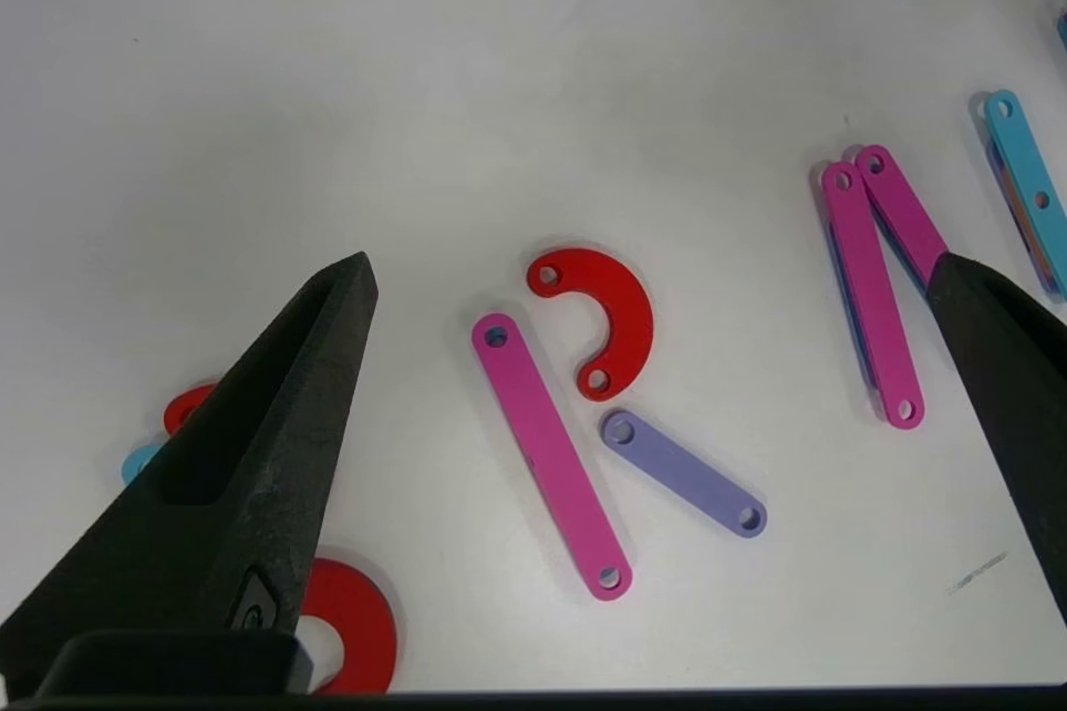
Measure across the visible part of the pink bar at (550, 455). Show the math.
Physical size: about 13.1 cm
Edge pixels: (485, 317), (617, 596)
Size in the image = sqrt((617 - 485)^2 + (596 - 317)^2) = 309 px
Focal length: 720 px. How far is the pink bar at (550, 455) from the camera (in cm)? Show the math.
Depth = focal length * physical size / size in the image = 720 * 13.1 / 309 = 30.5 cm
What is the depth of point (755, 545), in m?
0.326
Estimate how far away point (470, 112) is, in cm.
31.4
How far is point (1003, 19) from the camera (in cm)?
37.8
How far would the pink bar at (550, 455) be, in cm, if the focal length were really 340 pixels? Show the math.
Depth = focal length * physical size / size in the image = 340 * 13.1 / 309 = 14.4 cm
